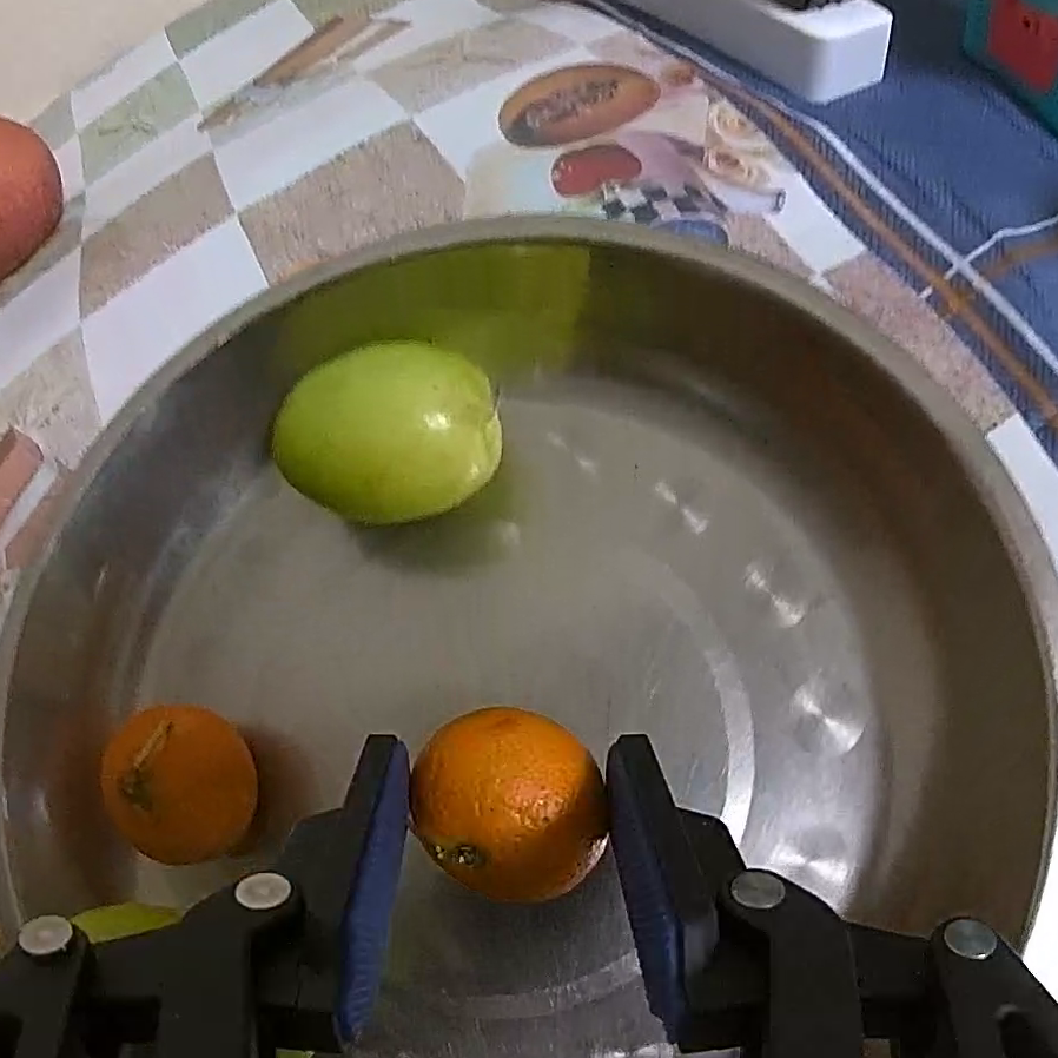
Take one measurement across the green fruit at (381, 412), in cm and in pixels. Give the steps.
Real size ≈ 3.8 cm
Opposite edges: (369, 345), (402, 524)
Size in pixels = √((402 − 369)² + (524 − 345)²) = 182 px
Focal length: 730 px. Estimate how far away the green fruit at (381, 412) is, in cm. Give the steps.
Distance from the camera = focal length × real size / size in pixels = 730 × 3.8 / 182 = 15.2 cm
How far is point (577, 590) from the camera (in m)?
0.16
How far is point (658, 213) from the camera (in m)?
0.18
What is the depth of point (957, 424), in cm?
11.6
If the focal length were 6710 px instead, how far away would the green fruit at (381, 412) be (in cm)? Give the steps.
Distance from the camera = focal length × real size / size in pixels = 6710 × 3.8 / 182 = 140.1 cm
